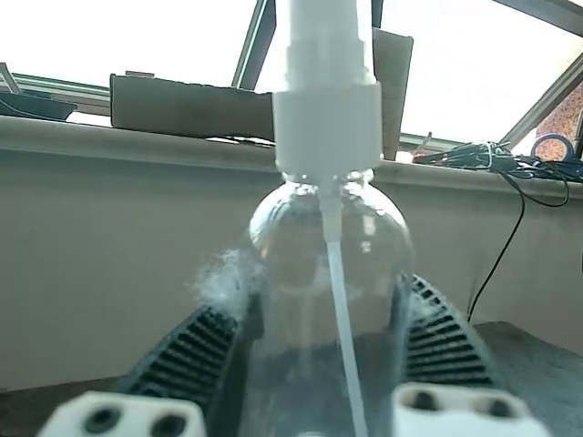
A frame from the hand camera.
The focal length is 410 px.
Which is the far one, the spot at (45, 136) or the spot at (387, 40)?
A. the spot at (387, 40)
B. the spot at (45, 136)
A
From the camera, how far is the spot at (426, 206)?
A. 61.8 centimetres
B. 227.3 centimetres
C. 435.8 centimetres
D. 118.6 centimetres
A
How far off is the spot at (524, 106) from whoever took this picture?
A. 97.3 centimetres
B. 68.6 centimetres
A
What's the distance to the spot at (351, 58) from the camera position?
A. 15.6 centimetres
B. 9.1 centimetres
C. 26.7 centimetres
B
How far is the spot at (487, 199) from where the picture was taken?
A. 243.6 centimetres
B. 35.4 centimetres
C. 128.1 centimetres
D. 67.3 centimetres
D
